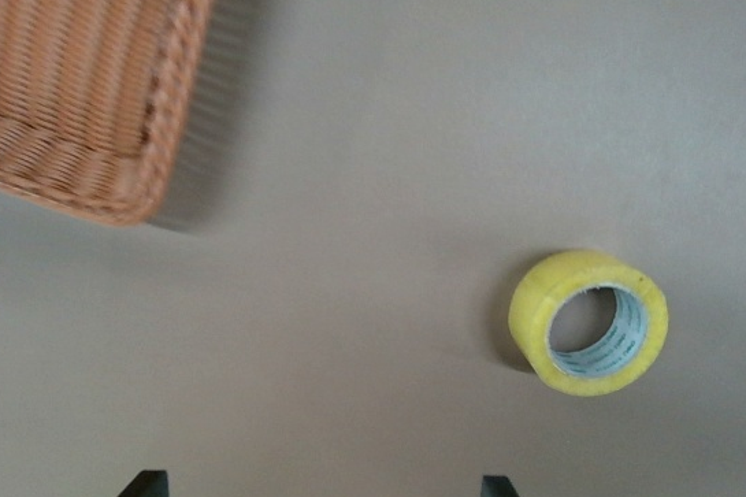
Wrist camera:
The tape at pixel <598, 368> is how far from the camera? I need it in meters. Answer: Roughly 0.432 m.
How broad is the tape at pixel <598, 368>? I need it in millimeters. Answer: Roughly 120 mm.
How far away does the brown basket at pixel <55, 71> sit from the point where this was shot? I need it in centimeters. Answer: Roughly 38.1 cm.
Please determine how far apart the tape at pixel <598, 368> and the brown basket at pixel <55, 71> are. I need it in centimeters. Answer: Roughly 47.4 cm.
